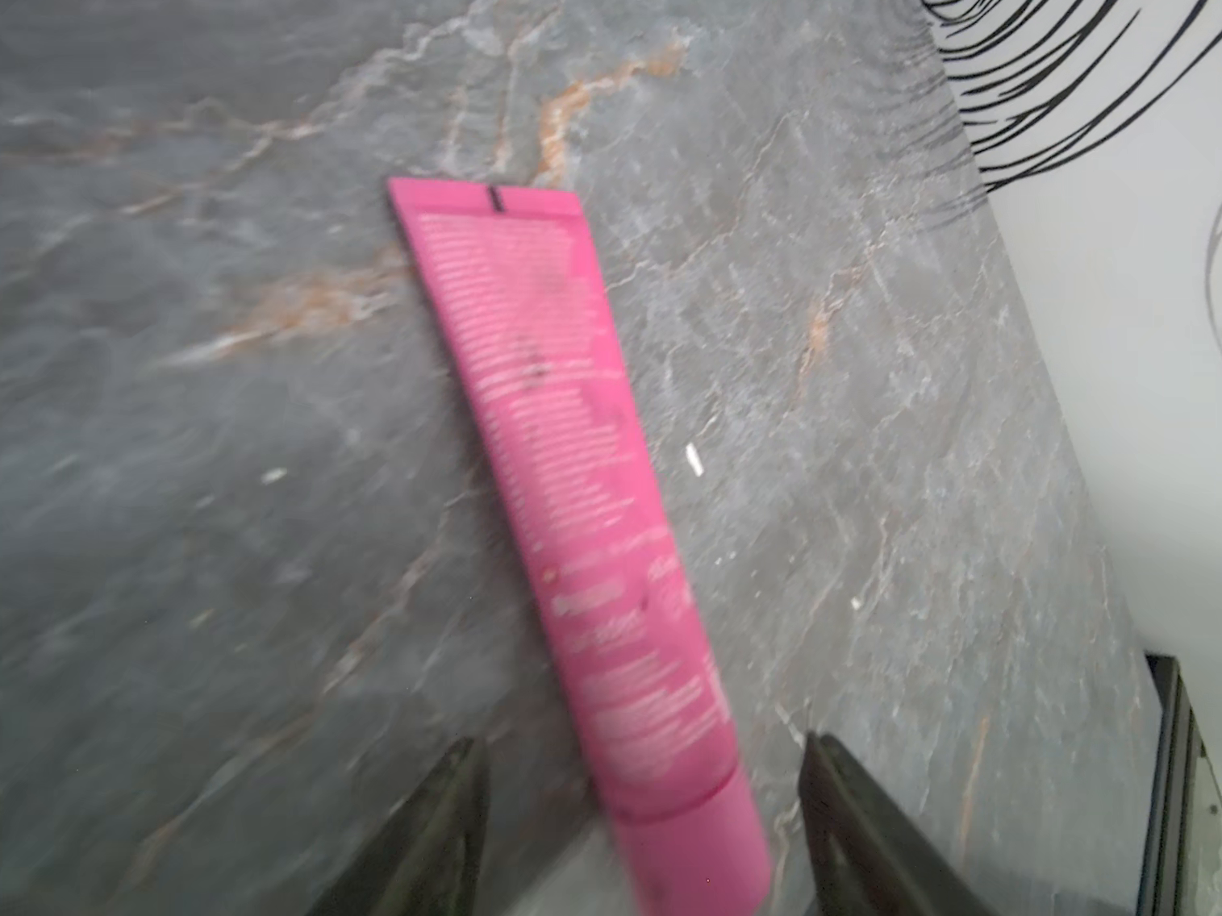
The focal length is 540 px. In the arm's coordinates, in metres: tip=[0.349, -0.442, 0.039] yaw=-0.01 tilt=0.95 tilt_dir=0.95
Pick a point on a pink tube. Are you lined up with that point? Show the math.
Pink tube: pixel (569, 481)
Where the gripper would land if lowered vertically: (609, 747)
Offset right in the image ≈ -0.010 m
Offset up in the image ≈ 0.047 m
Image right, in the arm's axes = (cos(yaw), sin(yaw)) = (cos(-0.01), sin(-0.01)) = (1.000, -0.010)
Image up, in the arm's axes = (-sin(yaw), cos(yaw)) = (0.010, 1.000)
Move = offset right × image right + offset up × image up = -0.010 × (1.000, -0.010) + 0.047 × (0.010, 1.000) = (-0.010, 0.047) m
Goal = tip + move = (0.349, -0.442) + (-0.010, 0.047) = (0.339, -0.395) m
Length of the move = √((-0.010)² + 0.047²) = 0.048 m
Lined up (within 0.02 m)? 0.048 ≥ 0.02, so no
